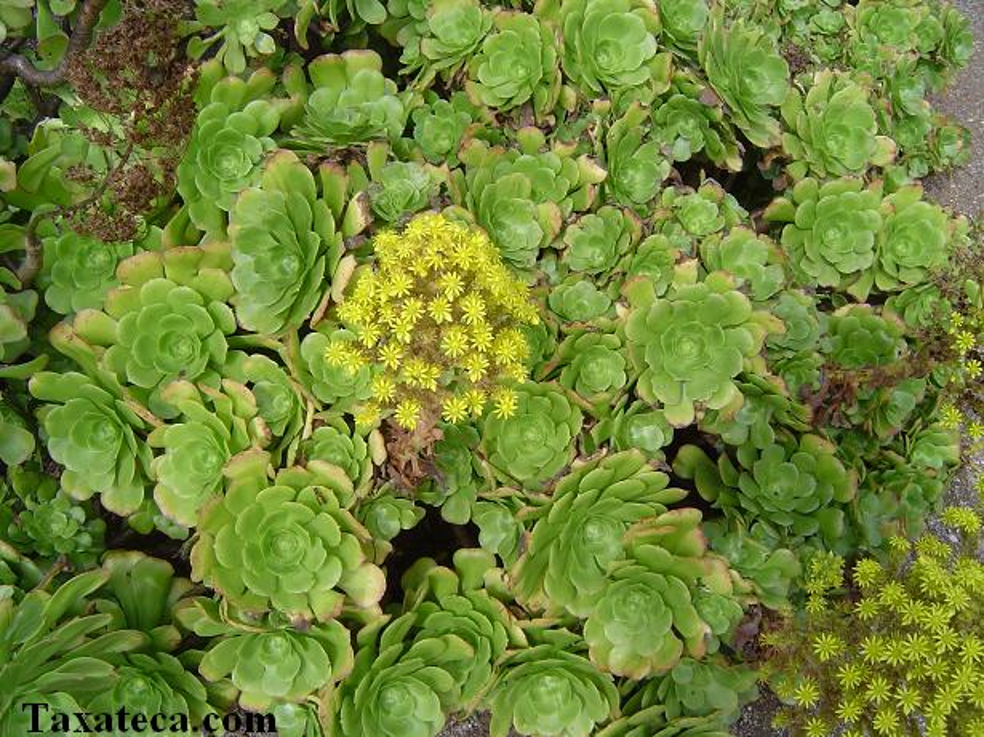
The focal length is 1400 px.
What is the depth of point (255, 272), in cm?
90.8
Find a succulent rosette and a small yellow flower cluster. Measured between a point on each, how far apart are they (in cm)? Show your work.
Succulent rosette: pixel (287, 542), depth ≈ 87.6 cm
Small yellow flower cluster: pixel (437, 325), depth ≈ 85.1 cm
Gap in the image plane ≈ 16.6 cm
Depth gap = 87.6 − 85.1 = 2.5 cm
Straight-line distance = √(gap in the image plane² + depth gap²) = √(16.6² + 2.5²) = 16.8 cm
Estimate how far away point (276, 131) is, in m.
0.990
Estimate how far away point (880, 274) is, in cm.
105.3
